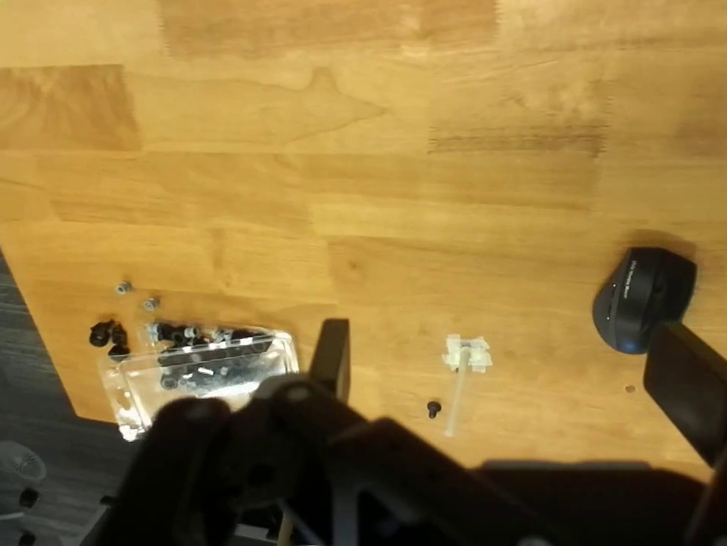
| proximity winner the mouse near (639,296) vs the small dark screw near (433,409) | the mouse |
| the spot at pixel (0,308) camera depth | 1957 millimetres |
| the spot at pixel (96,464) depth from viewpoint | 2295 millimetres |
| point-to-point distance the mouse near (639,296)–the small dark screw near (433,409) | 248 millimetres |
| camera distance difference the spot at pixel (62,412) vs the spot at pixel (417,336) | 1622 millimetres |
| the spot at pixel (192,33) observed depth | 461 millimetres |
